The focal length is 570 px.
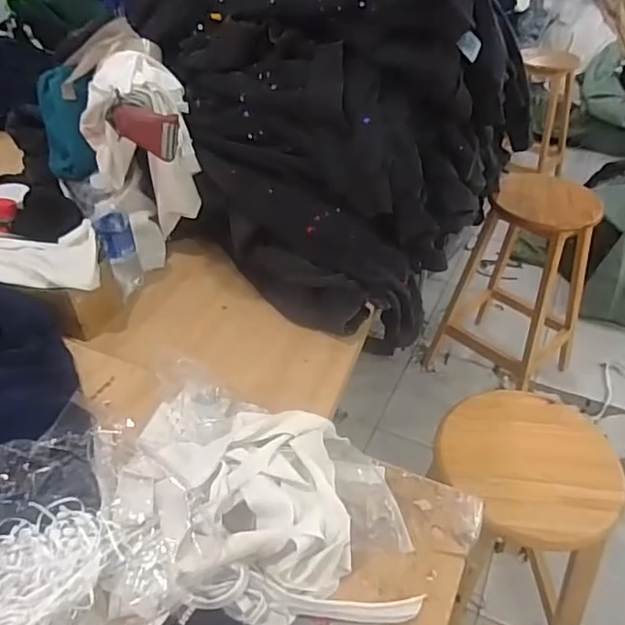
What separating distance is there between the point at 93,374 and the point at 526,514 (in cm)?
65.1

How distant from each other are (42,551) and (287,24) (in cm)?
81.1

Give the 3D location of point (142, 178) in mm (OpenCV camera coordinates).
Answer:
(-305, -241, 1016)

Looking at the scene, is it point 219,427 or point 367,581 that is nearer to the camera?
point 367,581

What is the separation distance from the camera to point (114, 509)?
586mm

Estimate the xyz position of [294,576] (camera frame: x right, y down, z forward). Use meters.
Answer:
(-0.017, 0.250, 0.537)

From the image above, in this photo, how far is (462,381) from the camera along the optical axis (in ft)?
5.927

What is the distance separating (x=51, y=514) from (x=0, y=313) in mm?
355

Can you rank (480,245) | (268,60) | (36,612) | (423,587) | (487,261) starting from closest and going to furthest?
(36,612) < (423,587) < (268,60) < (480,245) < (487,261)

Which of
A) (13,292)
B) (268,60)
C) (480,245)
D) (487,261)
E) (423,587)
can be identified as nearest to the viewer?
(423,587)

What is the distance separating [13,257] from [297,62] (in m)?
0.532

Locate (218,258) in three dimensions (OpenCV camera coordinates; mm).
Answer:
(-178, -102, 1077)

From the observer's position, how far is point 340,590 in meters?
0.559

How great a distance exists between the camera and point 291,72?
0.897 meters

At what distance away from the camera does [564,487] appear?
86.1cm

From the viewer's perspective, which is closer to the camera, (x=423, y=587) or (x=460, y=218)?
(x=423, y=587)

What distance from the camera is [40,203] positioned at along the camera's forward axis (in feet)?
3.147

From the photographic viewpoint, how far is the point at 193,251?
1.103 meters

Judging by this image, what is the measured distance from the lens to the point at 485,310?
2035 millimetres

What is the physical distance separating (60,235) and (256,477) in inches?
21.11

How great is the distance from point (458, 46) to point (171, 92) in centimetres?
45.3

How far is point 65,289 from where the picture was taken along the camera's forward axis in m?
0.852

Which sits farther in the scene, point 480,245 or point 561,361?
point 561,361
